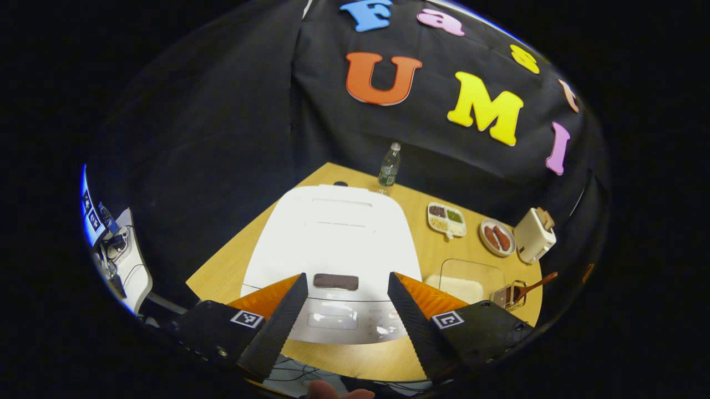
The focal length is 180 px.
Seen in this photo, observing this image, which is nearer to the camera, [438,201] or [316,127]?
[438,201]

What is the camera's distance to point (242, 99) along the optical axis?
1.547ft

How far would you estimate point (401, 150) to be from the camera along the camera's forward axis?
68.8 centimetres

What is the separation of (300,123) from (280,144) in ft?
0.496

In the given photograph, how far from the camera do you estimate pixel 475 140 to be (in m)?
0.559

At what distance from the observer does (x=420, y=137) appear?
635 mm

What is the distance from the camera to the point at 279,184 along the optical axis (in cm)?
84.6

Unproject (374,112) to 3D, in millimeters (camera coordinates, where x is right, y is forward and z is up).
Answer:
(80, 633, 415)

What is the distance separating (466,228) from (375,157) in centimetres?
49.1

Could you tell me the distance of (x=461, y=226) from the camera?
51.8 centimetres

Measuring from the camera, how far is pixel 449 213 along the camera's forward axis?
1.890 ft

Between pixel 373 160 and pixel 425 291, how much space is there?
703mm

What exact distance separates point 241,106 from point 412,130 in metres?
0.696

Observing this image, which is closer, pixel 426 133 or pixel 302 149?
pixel 426 133

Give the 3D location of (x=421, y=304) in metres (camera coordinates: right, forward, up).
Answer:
(0.044, 0.091, -0.076)

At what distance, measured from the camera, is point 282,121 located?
0.681 m

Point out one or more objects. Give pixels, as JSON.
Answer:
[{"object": "brown wooden spoon", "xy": [535, 284]}, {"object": "cream toaster", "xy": [533, 235]}, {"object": "big white rice cooker", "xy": [333, 244]}, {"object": "dark rectangular button", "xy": [335, 281]}, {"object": "clear water bottle", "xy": [389, 166]}, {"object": "wire chopstick holder", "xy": [510, 304]}]

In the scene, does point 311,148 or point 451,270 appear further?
point 311,148
